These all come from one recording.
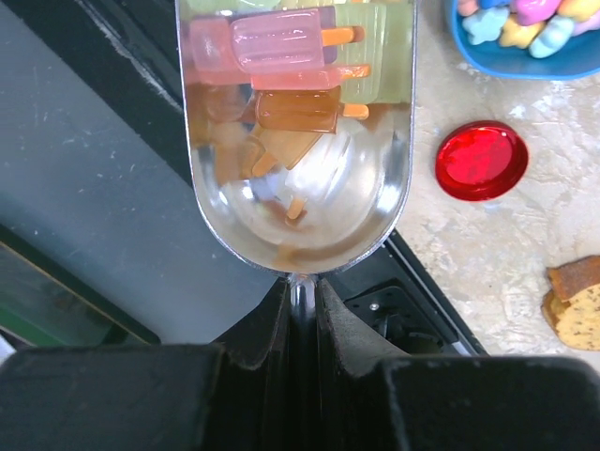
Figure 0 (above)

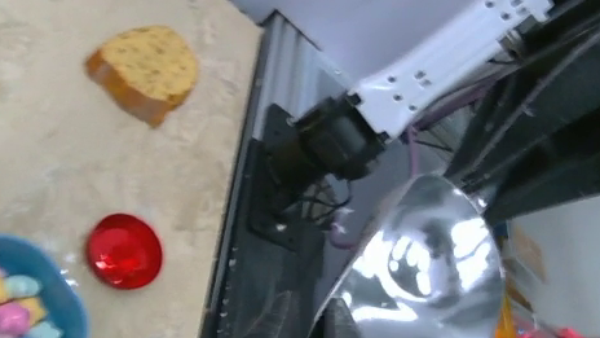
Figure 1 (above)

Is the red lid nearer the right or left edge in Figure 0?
right
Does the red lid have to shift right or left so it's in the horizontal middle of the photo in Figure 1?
right
